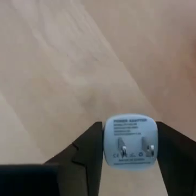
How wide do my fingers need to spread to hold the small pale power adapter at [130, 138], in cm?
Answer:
2.8 centimetres
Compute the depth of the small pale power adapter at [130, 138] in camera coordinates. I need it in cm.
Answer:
8.7 centimetres
